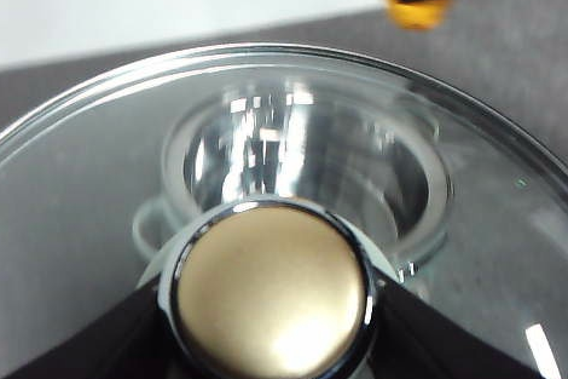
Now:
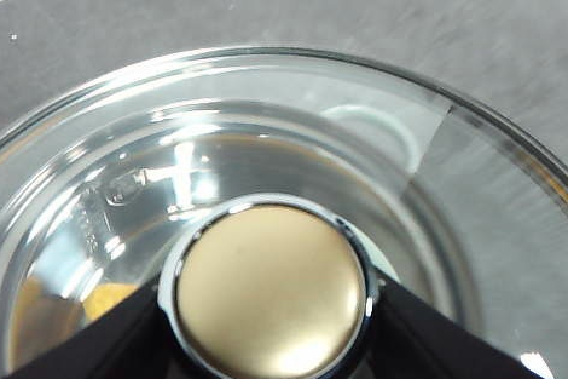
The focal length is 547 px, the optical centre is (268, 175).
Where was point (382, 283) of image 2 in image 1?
on the gripper
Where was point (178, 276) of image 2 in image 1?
moved
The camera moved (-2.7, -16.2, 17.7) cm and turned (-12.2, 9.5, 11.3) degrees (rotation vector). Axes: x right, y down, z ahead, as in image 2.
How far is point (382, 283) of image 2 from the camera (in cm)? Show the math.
Same point in image 1: it moves with the camera, so can't triangulate
Depth ≈ 11.9 cm
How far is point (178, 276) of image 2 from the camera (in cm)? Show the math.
Same point in image 1: it moved, so can't triangulate
Depth ≈ 10.5 cm
